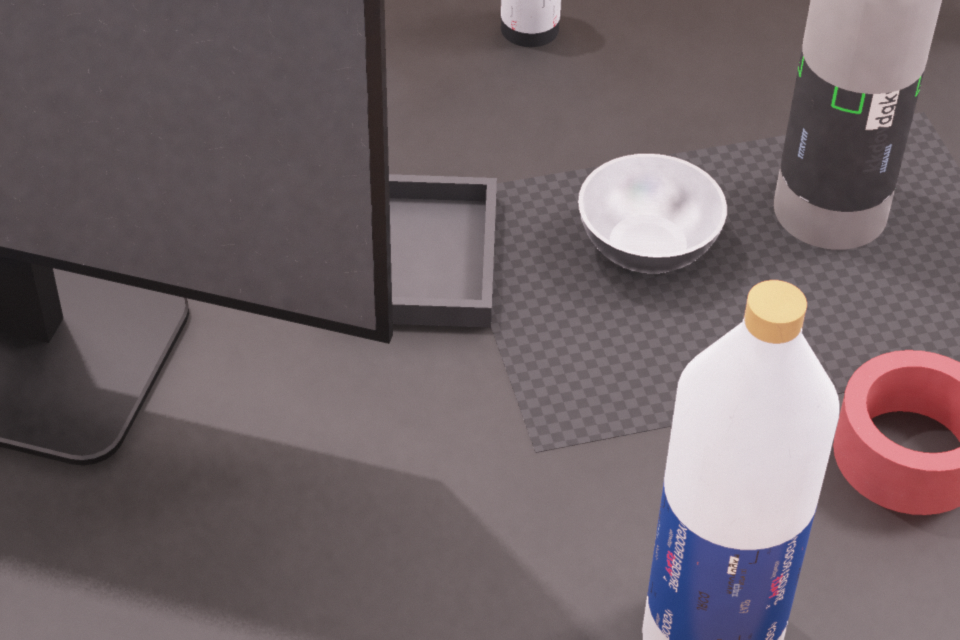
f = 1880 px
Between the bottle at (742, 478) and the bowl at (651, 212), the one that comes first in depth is the bottle.
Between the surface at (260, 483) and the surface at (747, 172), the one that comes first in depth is the surface at (260, 483).
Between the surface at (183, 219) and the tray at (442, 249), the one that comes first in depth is the surface at (183, 219).
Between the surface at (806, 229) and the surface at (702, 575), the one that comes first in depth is the surface at (702, 575).
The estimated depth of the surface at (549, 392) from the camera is 4.4 ft.
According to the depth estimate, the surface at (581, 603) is 4.0 ft from the camera.
